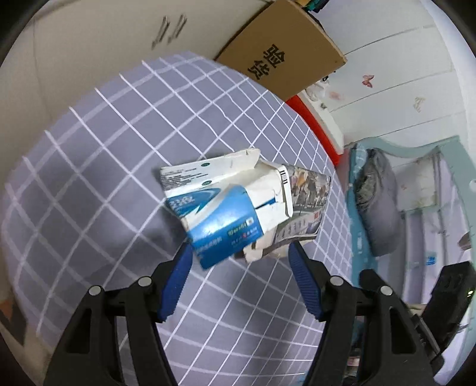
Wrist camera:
The real-world width of the torn blue-and-white carton at x=227, y=200 is close to 7.8 centimetres.
Of the torn blue-and-white carton at x=227, y=200 and the stiff cardboard box at x=283, y=50, the more remote from the camera is the stiff cardboard box.
